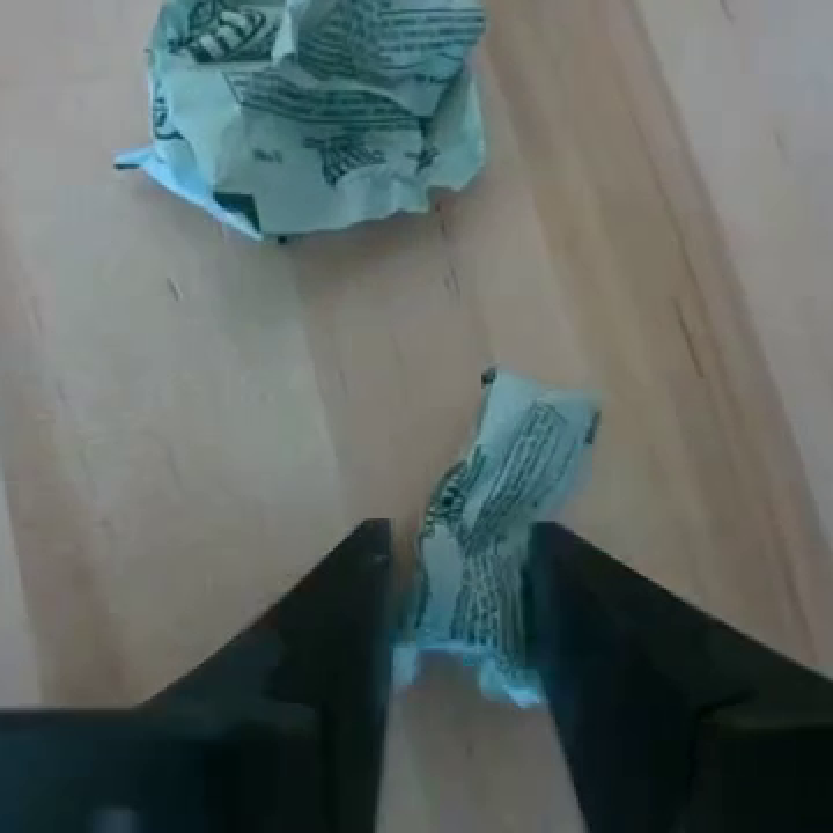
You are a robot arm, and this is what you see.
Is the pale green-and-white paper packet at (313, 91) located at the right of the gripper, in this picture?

No.

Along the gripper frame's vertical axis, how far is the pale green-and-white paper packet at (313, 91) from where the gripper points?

0.063 m up.

